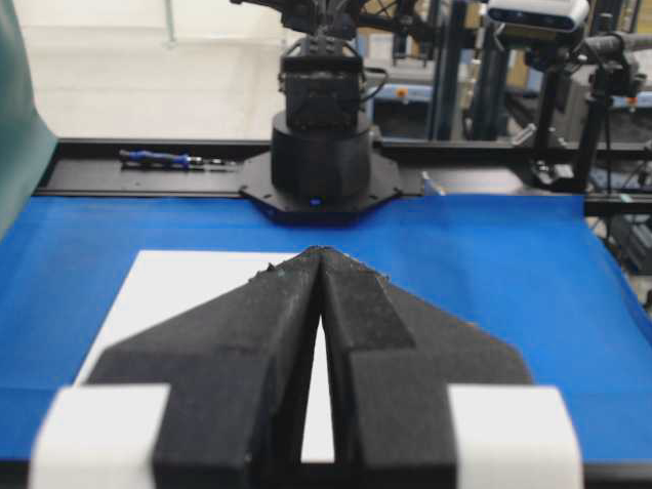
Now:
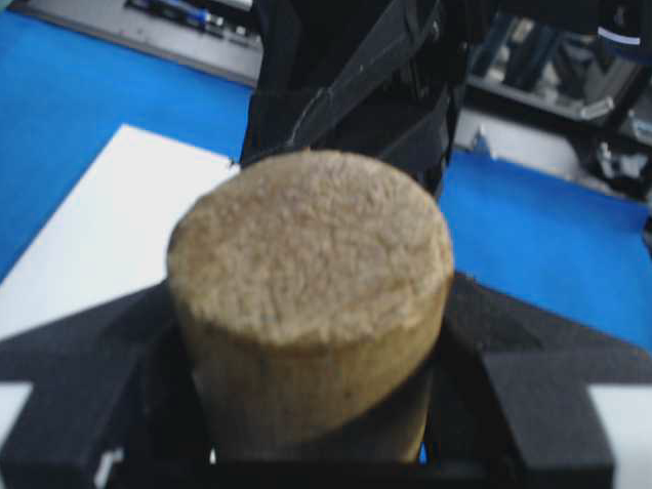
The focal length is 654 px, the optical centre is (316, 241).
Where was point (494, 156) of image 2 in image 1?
[443, 193]
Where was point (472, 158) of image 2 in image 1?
[424, 200]
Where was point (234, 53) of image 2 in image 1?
[216, 179]
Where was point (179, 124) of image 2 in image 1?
[184, 239]
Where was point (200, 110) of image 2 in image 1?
[198, 225]
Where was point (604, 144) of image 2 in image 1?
[540, 161]
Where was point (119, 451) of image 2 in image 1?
on the gripper
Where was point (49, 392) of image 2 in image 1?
on the gripper
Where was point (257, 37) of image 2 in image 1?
[231, 162]
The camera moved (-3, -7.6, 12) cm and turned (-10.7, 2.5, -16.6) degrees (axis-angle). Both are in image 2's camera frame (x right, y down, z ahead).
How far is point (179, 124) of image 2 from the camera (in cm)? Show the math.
Same point in image 1: (184, 239)
Lens distortion: small
Corrected for the turn = (184, 239) rotated by (10.7, -2.5, 16.6) degrees = (175, 73)
Parallax in y = 73 − 124 = -51 px
Pixels from centre = 73 − 241 = -168 px
Depth = (focal length × move down − pixels from centre × move ahead) ÷ parallax = (654 × (-7.6) − (-168) × 12) ÷ (-51) = (-4970.4 − (-2016)) ÷ (-51) = -2954.4 ÷ (-51) = 57.9 cm
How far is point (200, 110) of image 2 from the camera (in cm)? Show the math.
Same point in image 1: (198, 225)
Lens distortion: small
Corrected for the turn = (198, 225) rotated by (10.7, -2.5, 16.6) degrees = (193, 63)
Parallax in y = 63 − 110 = -47 px
Pixels from centre = 63 − 241 = -178 px
Depth = (focal length × move down − pixels from centre × move ahead) ÷ parallax = (654 × (-7.6) − (-178) × 12) ÷ (-47) = (-4970.4 − (-2136)) ÷ (-47) = -2834.4 ÷ (-47) = 60.3 cm
